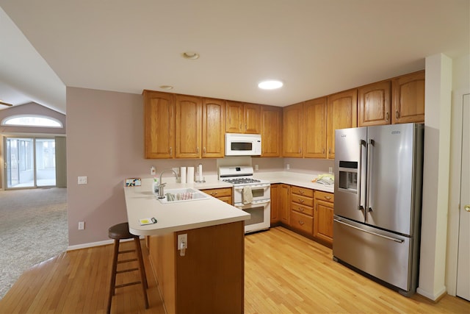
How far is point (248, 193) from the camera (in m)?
3.760
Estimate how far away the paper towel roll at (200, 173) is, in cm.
395.3
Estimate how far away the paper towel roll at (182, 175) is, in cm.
379.5
